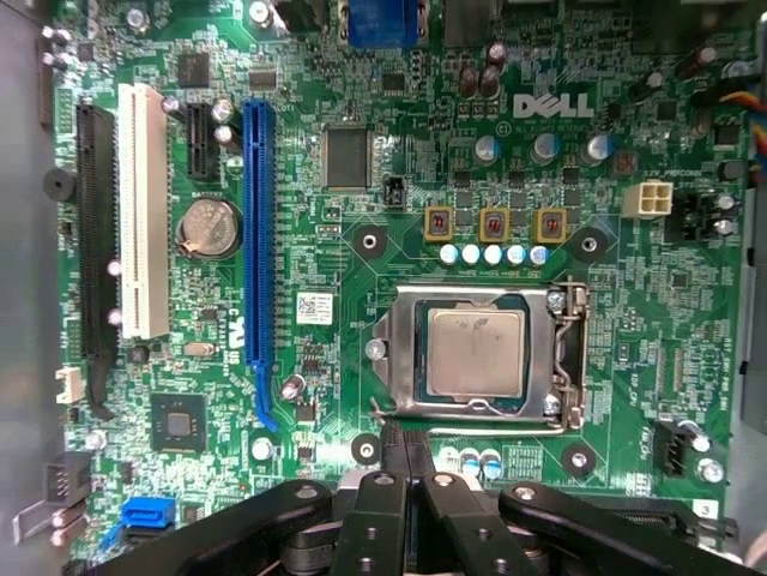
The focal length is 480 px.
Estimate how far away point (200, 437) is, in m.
0.180
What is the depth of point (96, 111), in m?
0.166
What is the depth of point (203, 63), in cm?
17.0
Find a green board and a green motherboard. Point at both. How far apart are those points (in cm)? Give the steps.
Green board: pixel (664, 297), depth ≈ 16.1 cm
Green motherboard: pixel (464, 177), depth ≈ 16.4 cm
Difference across the image ≈ 8.0 cm
Depth difference = 16.4 - 16.1 = 0.3 cm
Distance = √(difference across the image² + depth difference²) = √(8.0² + 0.3²) = 8.0 cm
